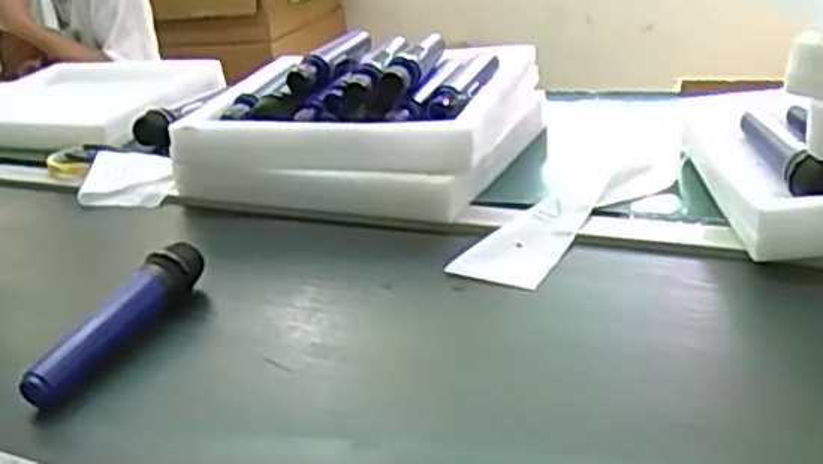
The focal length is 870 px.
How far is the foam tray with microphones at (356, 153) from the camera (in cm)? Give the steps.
Opposite edges: (171, 149), (543, 127)
True size ≈ 44.1 cm
Size in the image = sqrt((543 - 171)^2 + (149 - 127)^2) = 373 px
Distance = focal length * true size / size in the image = 870 * 44.1 / 373 = 102.9 cm
